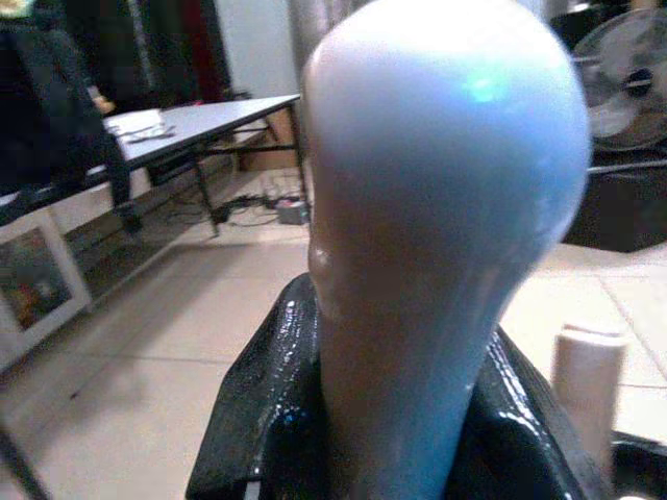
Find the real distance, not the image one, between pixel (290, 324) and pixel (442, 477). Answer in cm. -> 3.2 centimeters or so.
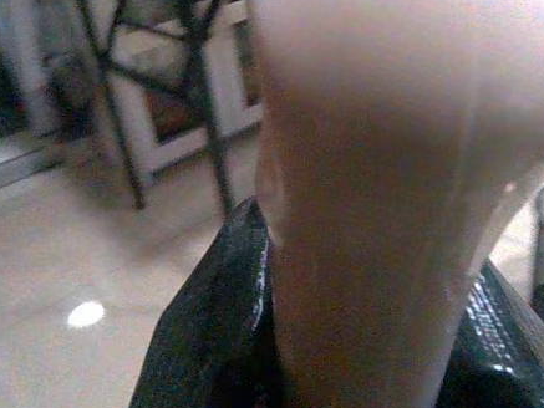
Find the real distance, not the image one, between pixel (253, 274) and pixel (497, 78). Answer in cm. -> 3.6 centimeters or so.
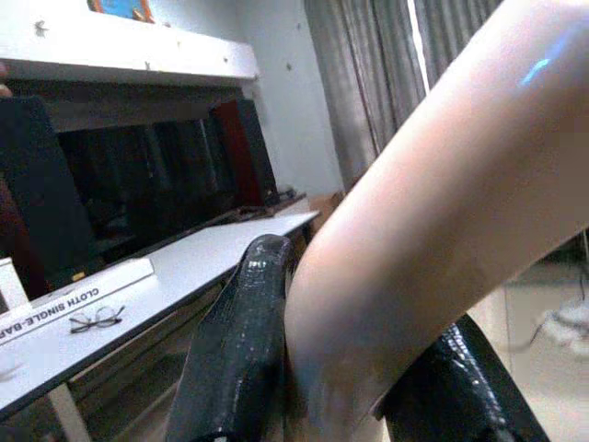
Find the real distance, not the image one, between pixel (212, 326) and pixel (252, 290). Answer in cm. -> 0.9 centimeters or so.
